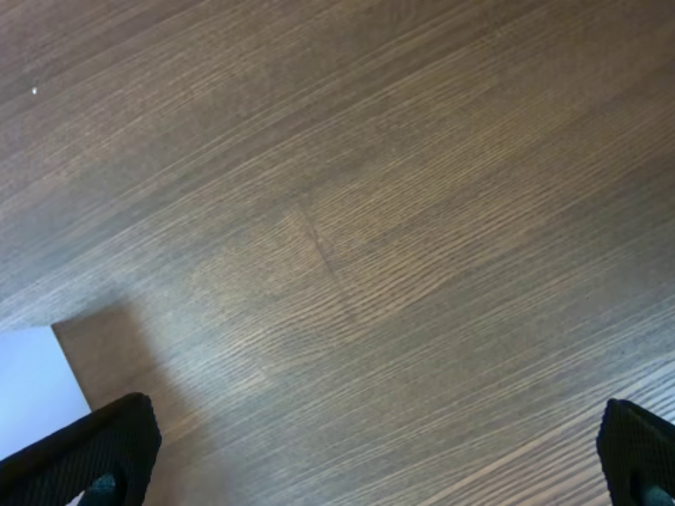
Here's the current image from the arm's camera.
Prompt: how far away is the spot at <148, 426> from the camera in this shot
[centimetres]
Response: 9.6 centimetres.

Prompt: Depth to the spot at <603, 315>, please. [centimetres]
Response: 29.3 centimetres.

Prompt: Roughly how far is the spot at <603, 315> from the spot at <175, 468> in the actual scene (centimetres)?
Response: 31.6 centimetres.

Prompt: Camera-to-spot at <331, 27> range (centimetres)?
Response: 33.1 centimetres.

